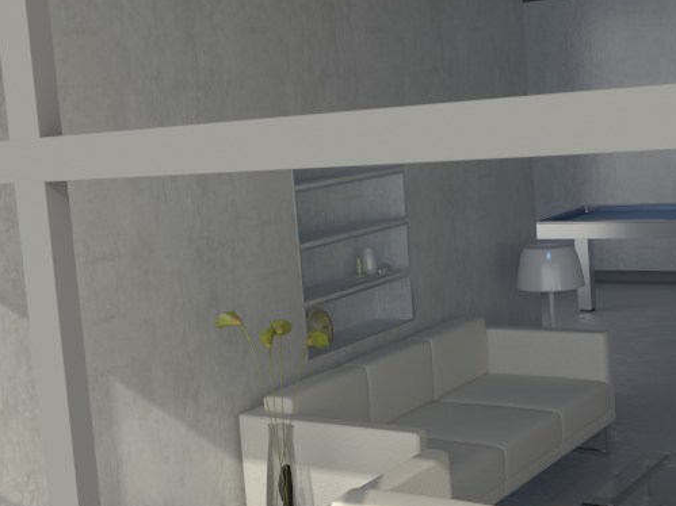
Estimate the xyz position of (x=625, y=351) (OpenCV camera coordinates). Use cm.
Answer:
(185, 64, 809)

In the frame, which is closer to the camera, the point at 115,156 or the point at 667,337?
the point at 115,156

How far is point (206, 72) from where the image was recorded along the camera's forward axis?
4611 millimetres

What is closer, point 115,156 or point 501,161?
point 115,156

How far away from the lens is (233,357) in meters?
4.76

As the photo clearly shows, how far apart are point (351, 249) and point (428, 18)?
124 cm

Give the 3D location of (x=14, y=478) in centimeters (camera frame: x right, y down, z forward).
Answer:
(-104, 73, 378)

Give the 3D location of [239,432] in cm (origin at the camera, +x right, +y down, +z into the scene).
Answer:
(-40, 72, 479)

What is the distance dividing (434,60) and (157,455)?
272cm

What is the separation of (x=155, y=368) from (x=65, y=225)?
10.1 ft

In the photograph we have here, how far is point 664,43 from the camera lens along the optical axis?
33.6 ft

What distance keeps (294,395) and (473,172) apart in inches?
87.4

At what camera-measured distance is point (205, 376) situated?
4607 mm

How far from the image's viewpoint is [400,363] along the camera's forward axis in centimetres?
538

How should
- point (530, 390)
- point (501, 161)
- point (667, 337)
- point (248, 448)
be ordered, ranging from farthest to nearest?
point (667, 337) → point (501, 161) → point (530, 390) → point (248, 448)

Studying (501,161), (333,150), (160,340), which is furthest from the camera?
(501,161)

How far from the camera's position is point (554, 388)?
5.66 meters

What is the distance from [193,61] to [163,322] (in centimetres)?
100

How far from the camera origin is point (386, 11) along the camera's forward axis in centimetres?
575

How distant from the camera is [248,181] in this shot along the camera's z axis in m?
4.84

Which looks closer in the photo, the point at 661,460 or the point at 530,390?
the point at 661,460

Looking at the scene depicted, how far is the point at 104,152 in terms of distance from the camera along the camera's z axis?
1.25m

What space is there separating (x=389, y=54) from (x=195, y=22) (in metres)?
1.45
